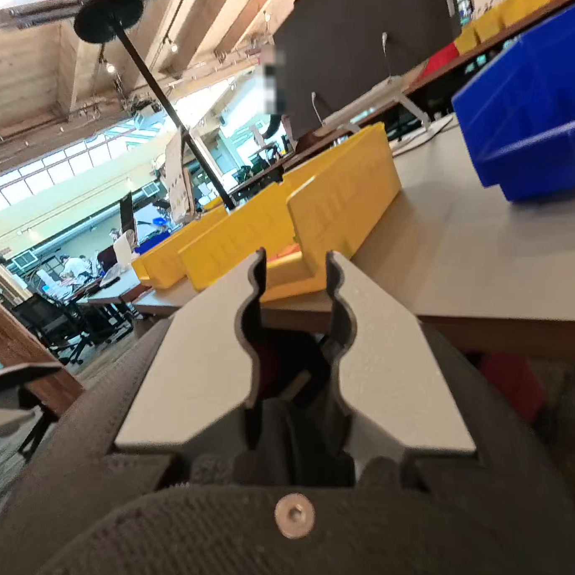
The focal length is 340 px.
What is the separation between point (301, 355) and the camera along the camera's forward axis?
52.79 inches

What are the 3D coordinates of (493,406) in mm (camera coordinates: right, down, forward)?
(43, 25, 70)

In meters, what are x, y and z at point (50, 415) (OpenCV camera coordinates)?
(-1.694, 0.923, 2.484)

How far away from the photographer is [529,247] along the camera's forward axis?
0.23m

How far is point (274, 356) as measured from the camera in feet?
5.09

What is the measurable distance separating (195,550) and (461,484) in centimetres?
4.3

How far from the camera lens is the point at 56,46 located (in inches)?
176.34

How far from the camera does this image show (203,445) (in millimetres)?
65

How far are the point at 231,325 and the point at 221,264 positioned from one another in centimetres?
41.0

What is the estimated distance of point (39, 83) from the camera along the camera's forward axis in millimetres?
5019

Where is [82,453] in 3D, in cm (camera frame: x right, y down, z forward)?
(-3.7, 3.0, 6.3)

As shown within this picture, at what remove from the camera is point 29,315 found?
13.692 feet

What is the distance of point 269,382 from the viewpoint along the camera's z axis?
154.5cm

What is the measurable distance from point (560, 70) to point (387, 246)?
12.90 inches

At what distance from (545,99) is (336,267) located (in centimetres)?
48.0

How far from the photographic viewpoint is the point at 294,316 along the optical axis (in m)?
0.36
